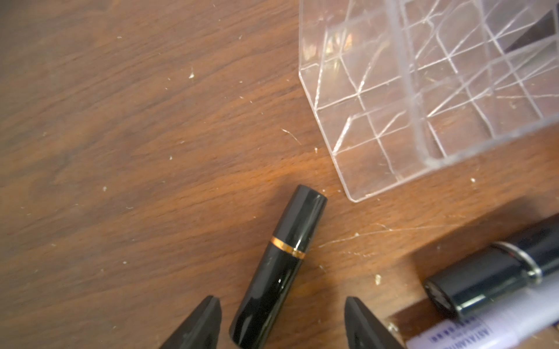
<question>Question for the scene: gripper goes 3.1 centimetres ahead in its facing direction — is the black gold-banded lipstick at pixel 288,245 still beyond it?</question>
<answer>No.</answer>
